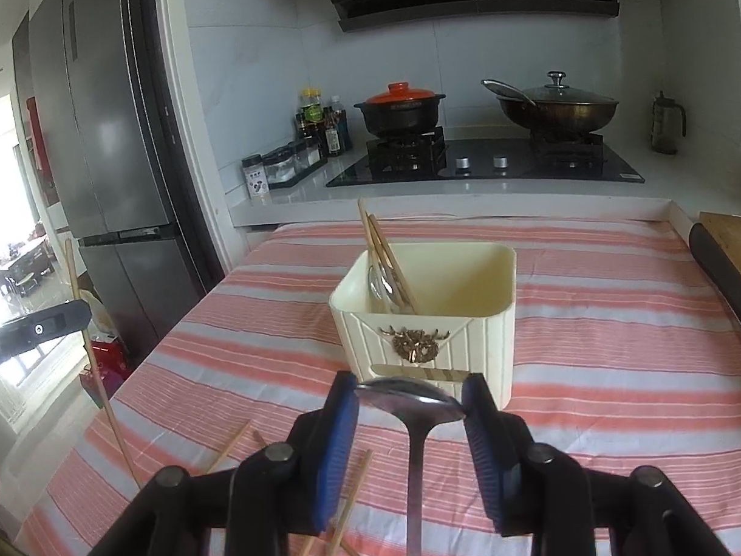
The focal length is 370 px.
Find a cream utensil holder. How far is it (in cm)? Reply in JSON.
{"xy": [463, 285], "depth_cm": 40.9}
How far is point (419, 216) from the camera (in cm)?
77.0
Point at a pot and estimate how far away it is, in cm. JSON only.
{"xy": [406, 110], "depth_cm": 89.9}
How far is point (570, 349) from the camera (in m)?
0.40
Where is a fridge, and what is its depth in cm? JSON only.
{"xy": [122, 186], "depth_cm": 88.1}
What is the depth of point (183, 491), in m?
0.06
